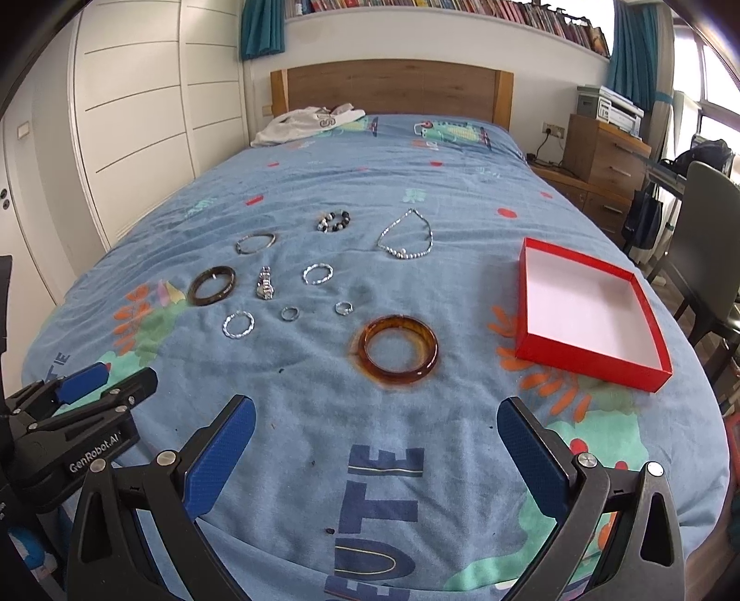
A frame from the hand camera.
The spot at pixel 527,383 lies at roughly twenty-four centimetres from the camera.
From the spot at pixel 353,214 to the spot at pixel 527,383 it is thirty-nine centimetres.
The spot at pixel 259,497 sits seventeen centimetres from the camera.
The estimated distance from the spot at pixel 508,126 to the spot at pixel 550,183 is forty-seven centimetres.
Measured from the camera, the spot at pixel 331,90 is one hundred thirty-nine centimetres away.
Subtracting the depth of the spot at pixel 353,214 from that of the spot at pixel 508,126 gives eighty-nine centimetres.
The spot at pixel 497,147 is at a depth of one hundred eleven centimetres.
